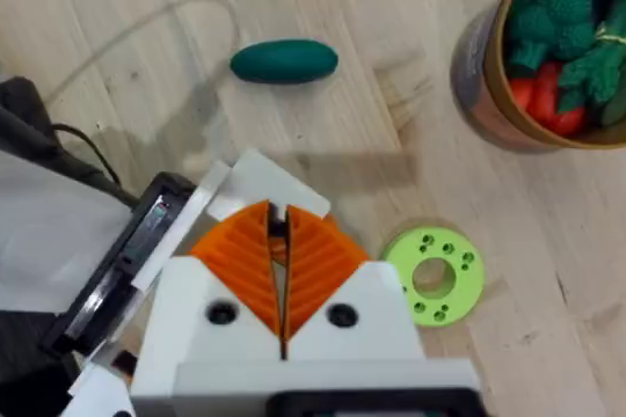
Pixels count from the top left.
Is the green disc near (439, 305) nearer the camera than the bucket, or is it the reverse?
Looking at the green disc near (439, 305) and the bucket, what sits nearer the lens is the bucket.

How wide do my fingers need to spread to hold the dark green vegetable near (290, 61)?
The estimated width of the dark green vegetable near (290, 61) is 1.4 inches.

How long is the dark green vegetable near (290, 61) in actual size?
Measured end to end, the dark green vegetable near (290, 61) is approximately 3.5 inches.

